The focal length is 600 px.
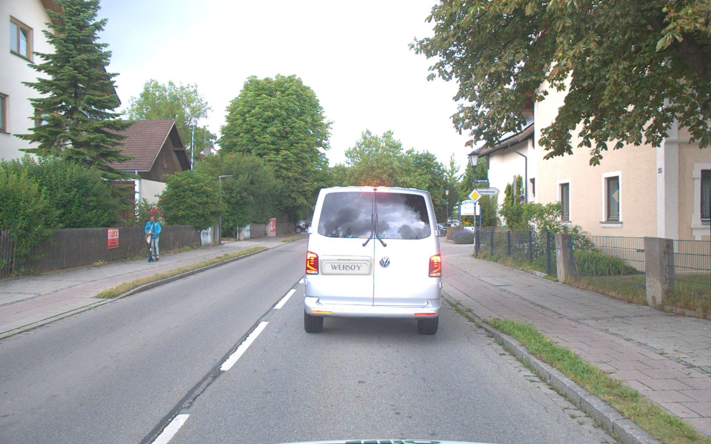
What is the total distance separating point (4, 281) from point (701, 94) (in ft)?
48.5

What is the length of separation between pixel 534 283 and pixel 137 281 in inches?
362

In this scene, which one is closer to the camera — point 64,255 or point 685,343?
point 685,343

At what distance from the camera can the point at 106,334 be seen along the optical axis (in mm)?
8069

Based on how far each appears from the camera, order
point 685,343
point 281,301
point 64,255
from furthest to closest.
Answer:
point 64,255 > point 281,301 > point 685,343

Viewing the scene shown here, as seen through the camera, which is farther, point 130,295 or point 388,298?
point 130,295

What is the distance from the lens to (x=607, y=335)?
24.7 feet

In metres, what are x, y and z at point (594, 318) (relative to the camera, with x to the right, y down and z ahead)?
(3.57, 1.46, 9.18)

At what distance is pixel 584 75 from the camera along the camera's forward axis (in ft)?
29.7

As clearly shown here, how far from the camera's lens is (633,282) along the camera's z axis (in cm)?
1309

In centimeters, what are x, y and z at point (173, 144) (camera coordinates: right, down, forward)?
(-1579, -596, 5020)

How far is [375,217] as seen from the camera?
7618 millimetres

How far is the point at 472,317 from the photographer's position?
31.9ft

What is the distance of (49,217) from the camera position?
14.5m

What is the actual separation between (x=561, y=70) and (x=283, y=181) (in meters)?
47.6

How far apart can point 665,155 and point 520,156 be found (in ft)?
94.0

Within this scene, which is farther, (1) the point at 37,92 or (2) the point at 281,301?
(1) the point at 37,92

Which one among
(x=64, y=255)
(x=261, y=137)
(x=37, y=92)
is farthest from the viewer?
(x=261, y=137)

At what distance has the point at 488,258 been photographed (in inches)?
896

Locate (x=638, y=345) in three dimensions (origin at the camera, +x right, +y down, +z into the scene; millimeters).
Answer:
(3174, 1388, 6857)

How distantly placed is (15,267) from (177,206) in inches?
594

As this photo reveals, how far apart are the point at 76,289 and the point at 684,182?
1527 centimetres

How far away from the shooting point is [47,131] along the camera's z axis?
1970 cm
